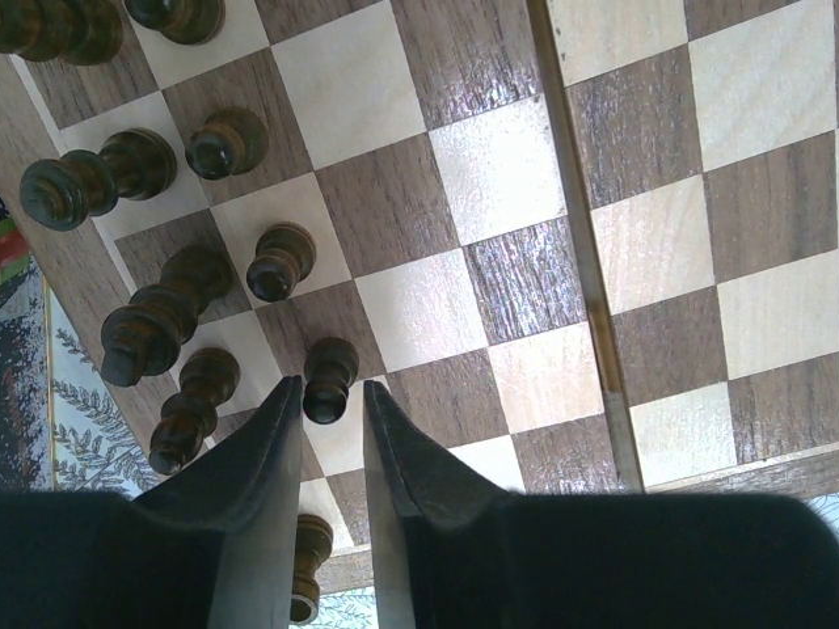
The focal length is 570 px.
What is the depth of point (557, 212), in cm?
14.2
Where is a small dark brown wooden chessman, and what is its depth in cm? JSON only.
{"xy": [76, 184], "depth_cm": 10.6}
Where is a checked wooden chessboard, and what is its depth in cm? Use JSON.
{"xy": [574, 180], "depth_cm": 14.0}
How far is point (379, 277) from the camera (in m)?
0.153
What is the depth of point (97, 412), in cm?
20.7
